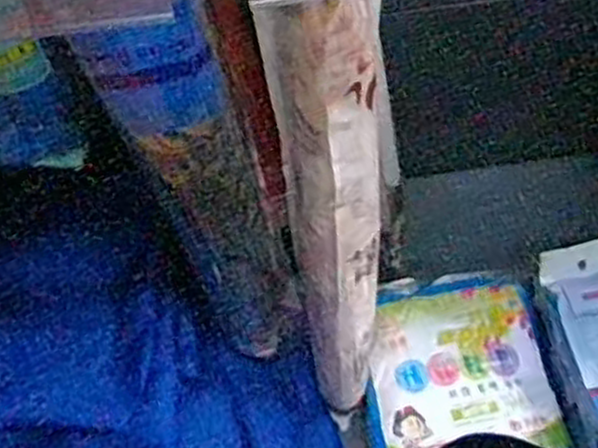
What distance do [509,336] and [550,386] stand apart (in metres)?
0.058

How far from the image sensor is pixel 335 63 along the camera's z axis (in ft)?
1.313

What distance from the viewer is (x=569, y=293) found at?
0.750m

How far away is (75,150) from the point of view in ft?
2.140

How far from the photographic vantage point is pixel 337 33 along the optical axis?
381mm

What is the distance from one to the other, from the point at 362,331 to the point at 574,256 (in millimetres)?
254

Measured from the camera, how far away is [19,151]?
62.8 cm

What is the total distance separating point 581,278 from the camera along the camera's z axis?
0.761 m

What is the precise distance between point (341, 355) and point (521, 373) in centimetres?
19.3

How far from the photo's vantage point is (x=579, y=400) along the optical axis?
0.726 m

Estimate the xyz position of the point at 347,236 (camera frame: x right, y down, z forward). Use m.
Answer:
(0.032, 0.007, 0.541)

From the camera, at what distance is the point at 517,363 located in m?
0.787

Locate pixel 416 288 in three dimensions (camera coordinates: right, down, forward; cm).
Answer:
(12.3, 6.6, 85.7)

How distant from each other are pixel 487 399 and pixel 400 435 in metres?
0.086

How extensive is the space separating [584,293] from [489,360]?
109mm

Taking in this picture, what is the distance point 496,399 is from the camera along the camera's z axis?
0.762m

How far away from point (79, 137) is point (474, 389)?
0.422 metres

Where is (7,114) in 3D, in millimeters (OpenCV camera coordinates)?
(-219, -83, 599)
